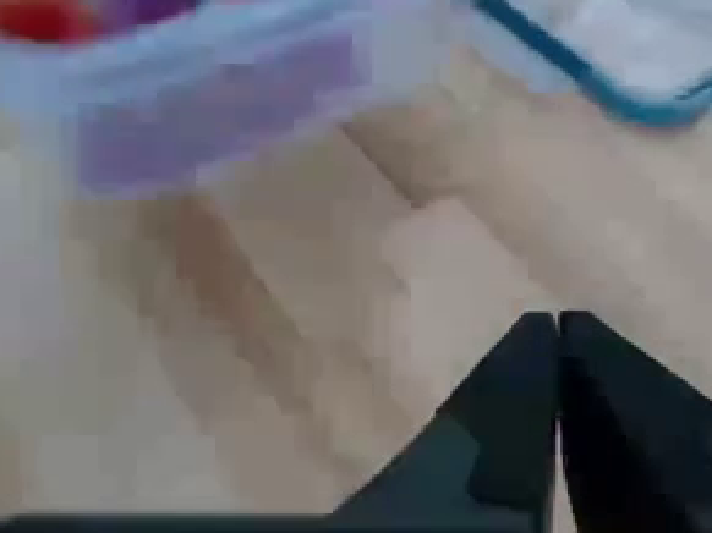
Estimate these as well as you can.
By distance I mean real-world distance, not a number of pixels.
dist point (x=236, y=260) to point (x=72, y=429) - 8 centimeters.
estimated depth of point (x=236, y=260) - 31 centimeters.
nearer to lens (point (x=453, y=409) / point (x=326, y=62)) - Point (x=453, y=409).
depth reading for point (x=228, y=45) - 23 centimeters.
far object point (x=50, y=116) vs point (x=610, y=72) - Point (x=610, y=72).
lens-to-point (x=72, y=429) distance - 27 centimeters.
